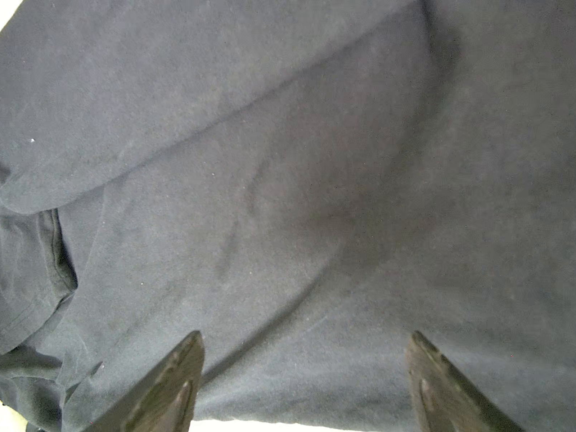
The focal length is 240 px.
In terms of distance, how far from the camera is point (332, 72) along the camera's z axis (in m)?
0.119

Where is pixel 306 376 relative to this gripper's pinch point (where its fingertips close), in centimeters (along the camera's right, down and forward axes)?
(0.6, 4.4, 5.7)

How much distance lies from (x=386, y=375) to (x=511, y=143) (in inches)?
4.82

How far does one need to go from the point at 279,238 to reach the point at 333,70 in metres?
0.090

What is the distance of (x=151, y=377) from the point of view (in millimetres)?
76

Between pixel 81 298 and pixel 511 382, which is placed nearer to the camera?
pixel 511 382

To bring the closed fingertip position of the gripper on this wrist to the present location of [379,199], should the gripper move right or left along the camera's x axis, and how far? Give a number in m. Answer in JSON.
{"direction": "right", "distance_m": 0.040}

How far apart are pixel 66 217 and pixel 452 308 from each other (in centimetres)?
31.1

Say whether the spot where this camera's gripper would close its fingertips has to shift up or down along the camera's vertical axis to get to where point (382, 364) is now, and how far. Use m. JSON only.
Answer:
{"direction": "down", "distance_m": 0.027}

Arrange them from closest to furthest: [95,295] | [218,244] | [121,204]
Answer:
1. [218,244]
2. [121,204]
3. [95,295]

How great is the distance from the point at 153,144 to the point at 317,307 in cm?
15.2

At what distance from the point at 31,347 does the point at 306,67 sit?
404 mm

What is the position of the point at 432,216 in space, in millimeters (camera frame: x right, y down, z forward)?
(69, 0, 110)

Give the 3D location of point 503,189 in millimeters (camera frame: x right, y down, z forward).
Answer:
(92, -11, 97)

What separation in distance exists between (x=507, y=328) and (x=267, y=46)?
0.177 m

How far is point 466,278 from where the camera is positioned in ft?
0.352

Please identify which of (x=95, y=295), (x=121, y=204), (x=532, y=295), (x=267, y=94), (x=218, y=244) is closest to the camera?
(x=532, y=295)

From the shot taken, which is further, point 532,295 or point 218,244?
point 218,244

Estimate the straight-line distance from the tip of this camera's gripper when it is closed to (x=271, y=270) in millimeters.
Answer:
61

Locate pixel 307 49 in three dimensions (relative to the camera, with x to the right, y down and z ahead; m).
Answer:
(0.011, -0.080, 0.123)

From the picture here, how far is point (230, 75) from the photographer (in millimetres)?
144

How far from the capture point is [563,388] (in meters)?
0.097

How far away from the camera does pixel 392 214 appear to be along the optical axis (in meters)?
0.117

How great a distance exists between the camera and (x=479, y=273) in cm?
10.5

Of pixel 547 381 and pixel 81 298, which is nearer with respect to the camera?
pixel 547 381

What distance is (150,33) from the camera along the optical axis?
165 millimetres

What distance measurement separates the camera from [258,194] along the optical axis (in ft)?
0.483
